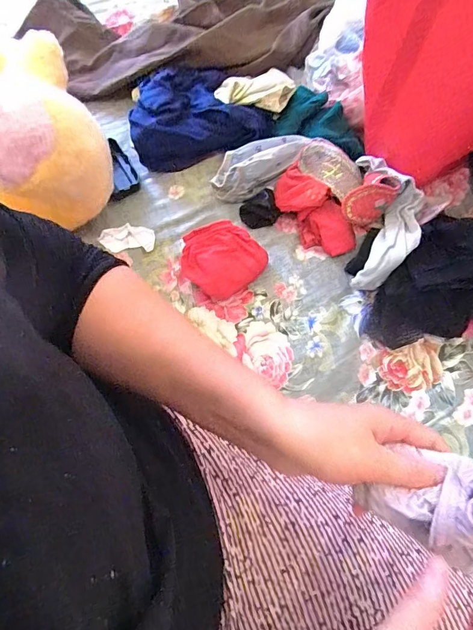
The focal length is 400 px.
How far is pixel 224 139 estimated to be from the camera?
0.589 meters

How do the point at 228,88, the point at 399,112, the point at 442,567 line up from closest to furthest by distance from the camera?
the point at 442,567
the point at 399,112
the point at 228,88

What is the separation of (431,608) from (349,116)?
59.9cm

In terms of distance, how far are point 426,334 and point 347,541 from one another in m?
0.259

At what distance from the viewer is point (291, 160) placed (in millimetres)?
544

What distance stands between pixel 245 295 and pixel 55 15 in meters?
0.610

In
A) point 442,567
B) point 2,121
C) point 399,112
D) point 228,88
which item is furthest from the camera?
point 228,88

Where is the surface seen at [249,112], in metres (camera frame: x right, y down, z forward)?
(0.019, -0.293, 0.573)

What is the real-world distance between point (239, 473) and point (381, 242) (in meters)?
0.325

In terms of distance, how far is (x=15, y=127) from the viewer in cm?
36.4

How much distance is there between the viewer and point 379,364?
0.487 metres

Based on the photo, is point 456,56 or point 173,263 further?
point 173,263

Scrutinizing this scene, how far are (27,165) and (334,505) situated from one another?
44.0 cm

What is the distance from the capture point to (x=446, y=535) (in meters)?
0.239

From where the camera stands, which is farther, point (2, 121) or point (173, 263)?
point (173, 263)

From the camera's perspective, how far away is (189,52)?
60.0 centimetres

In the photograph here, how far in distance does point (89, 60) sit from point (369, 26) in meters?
0.496

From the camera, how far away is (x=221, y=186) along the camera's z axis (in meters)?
0.556

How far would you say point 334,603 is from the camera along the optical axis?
1.116 ft

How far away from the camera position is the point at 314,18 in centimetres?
61.6

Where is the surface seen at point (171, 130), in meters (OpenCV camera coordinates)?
(-0.093, -0.264, 0.567)

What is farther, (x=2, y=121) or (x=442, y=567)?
(x=2, y=121)

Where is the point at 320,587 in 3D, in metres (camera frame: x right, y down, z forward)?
(0.073, 0.236, 0.343)
